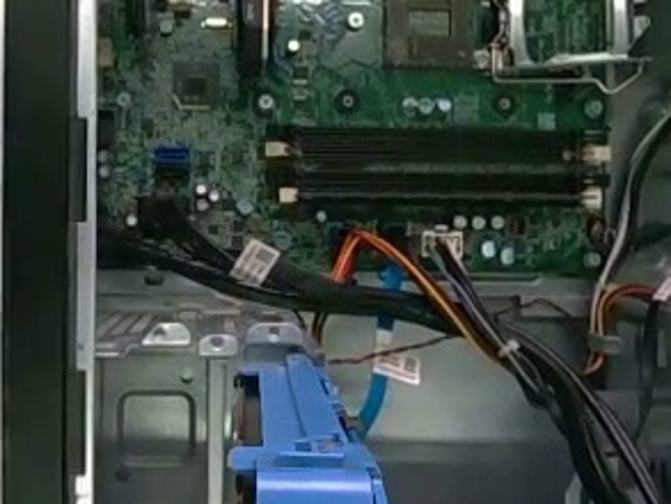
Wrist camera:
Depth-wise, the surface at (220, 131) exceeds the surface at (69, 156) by 160 mm.
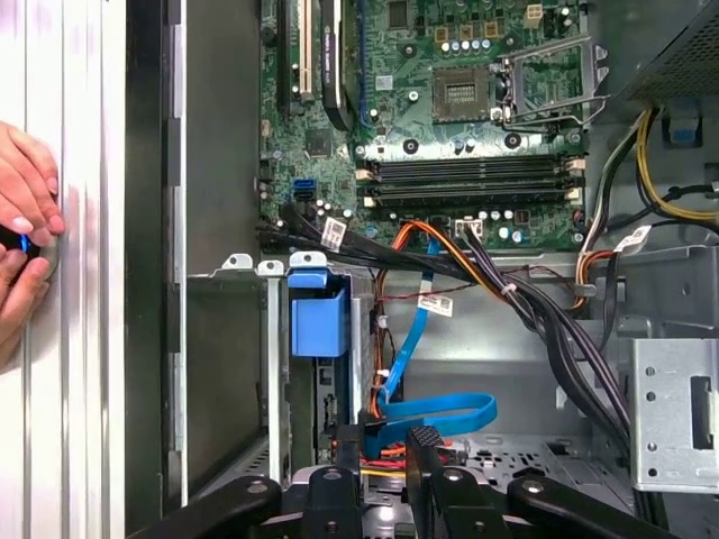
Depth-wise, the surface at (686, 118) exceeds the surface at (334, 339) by 117 mm.
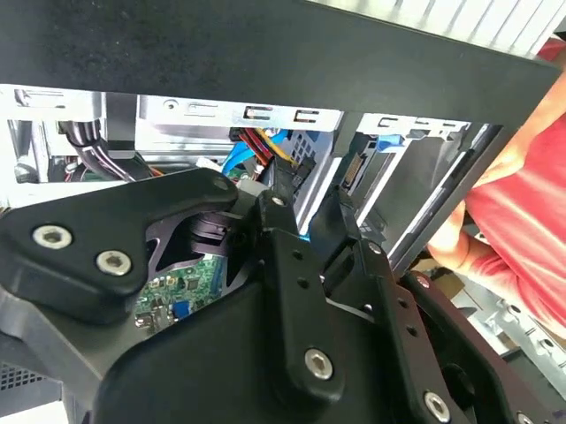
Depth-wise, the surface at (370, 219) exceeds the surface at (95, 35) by 229 mm.
